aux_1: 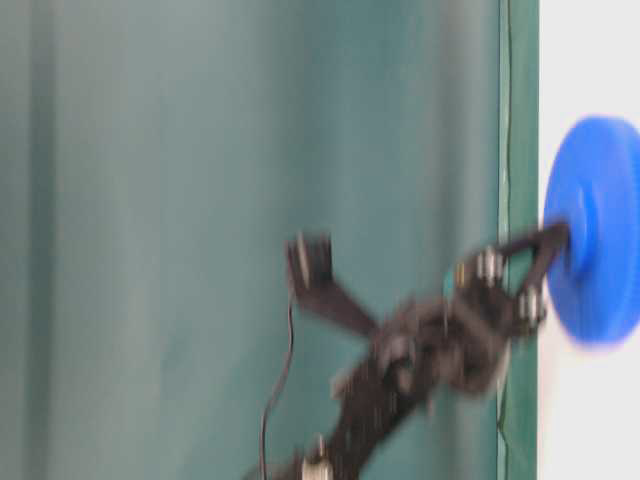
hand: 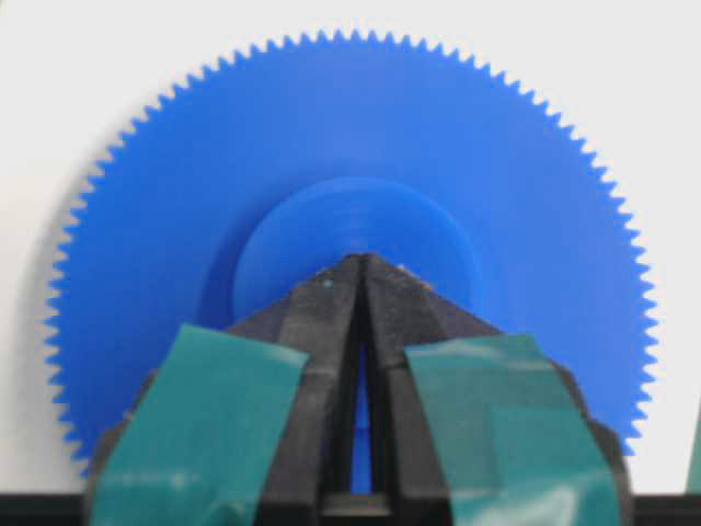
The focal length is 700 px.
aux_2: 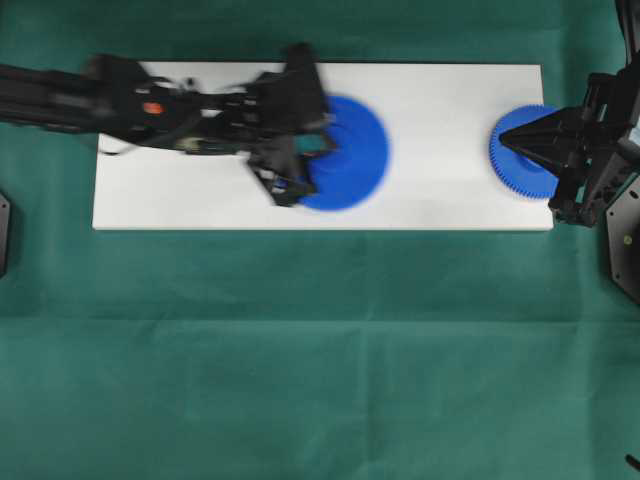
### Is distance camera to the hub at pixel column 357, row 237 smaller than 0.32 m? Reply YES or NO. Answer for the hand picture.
YES.

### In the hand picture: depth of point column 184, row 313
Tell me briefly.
0.152 m from the camera.

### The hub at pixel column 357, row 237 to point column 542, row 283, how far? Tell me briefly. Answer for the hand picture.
~0.042 m

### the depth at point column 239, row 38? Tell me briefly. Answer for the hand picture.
0.135 m, roughly.

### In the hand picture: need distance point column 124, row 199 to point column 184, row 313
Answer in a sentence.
The distance is about 0.028 m.

